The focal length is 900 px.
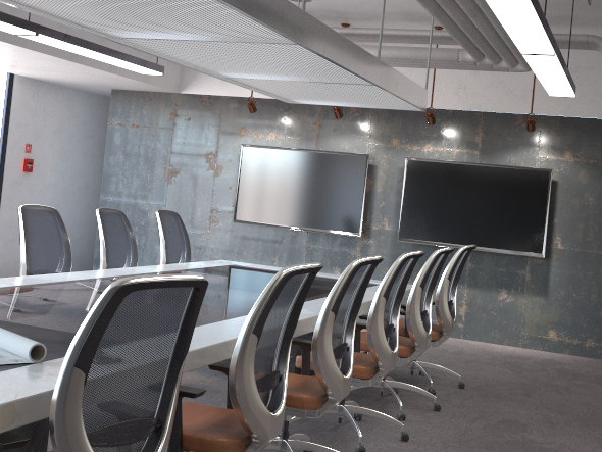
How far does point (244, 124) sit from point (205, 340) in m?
7.20

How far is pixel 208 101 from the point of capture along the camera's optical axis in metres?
11.2

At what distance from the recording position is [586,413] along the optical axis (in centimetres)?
687

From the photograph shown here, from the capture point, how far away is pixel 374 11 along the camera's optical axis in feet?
29.9

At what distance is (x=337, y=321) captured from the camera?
469 centimetres

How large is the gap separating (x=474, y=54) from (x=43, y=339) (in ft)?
17.3

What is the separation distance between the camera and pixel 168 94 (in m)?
11.4

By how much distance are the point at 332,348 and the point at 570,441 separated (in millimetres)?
2376

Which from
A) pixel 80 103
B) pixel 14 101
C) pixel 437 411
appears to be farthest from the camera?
pixel 80 103

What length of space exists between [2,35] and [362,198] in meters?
4.31

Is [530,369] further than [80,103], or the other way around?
[80,103]

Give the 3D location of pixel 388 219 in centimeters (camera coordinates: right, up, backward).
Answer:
(100, 7, -1040)

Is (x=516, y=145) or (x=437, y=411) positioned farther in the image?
(x=516, y=145)

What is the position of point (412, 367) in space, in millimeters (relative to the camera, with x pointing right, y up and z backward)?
(898, -1135, -7347)

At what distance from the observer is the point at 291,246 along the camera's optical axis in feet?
35.5

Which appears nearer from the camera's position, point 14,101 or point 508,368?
point 508,368

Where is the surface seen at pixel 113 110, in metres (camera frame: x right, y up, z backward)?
(-2.42, 1.49, -11.67)

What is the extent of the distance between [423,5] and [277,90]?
209 centimetres

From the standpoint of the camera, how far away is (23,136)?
11.5 meters

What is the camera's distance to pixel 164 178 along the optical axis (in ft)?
37.4

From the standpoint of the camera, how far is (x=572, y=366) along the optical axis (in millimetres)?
8963

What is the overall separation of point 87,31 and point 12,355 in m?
2.72

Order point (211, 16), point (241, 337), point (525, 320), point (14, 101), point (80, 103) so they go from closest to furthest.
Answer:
point (241, 337) < point (211, 16) < point (525, 320) < point (14, 101) < point (80, 103)
